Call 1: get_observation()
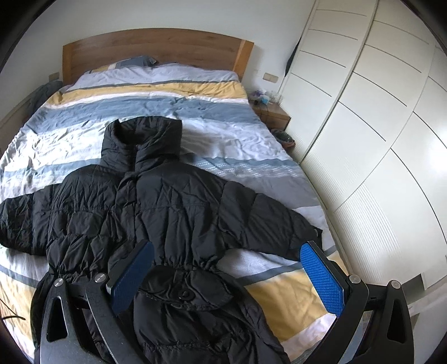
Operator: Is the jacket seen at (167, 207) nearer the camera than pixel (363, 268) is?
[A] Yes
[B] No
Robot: A
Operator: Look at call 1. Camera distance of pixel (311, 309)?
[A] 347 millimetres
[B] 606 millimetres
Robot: A
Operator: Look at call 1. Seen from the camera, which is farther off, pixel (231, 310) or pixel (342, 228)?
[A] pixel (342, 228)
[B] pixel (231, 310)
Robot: A
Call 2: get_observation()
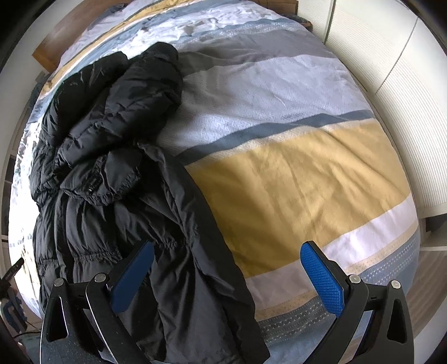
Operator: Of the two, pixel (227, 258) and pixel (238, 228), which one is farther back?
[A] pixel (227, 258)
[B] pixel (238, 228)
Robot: B
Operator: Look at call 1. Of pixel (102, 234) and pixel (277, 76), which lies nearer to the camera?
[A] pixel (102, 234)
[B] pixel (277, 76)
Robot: A
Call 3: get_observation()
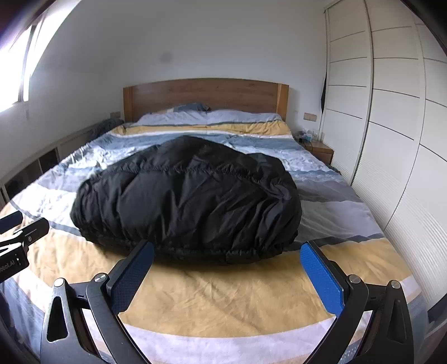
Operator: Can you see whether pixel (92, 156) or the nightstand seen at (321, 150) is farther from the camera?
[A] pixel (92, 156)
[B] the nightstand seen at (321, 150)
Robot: B
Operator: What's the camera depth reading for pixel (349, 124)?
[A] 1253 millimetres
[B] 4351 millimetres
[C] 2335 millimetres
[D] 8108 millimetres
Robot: A
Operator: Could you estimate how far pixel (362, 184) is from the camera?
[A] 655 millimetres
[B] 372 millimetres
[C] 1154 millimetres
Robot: C
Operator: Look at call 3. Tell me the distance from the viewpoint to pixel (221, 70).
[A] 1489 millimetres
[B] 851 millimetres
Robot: A
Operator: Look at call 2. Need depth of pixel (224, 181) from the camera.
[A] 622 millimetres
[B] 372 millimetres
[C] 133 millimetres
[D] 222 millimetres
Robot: D
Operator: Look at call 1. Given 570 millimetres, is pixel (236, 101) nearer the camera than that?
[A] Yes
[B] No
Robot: B
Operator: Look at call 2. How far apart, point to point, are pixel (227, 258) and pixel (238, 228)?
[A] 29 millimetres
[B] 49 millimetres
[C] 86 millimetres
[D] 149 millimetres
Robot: B
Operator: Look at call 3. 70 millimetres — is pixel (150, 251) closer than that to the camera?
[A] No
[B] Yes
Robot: A
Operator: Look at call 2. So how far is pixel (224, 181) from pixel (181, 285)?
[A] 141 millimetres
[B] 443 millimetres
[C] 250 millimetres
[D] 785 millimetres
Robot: A
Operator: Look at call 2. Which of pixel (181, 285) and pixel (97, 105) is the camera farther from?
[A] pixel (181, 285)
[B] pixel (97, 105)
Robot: B
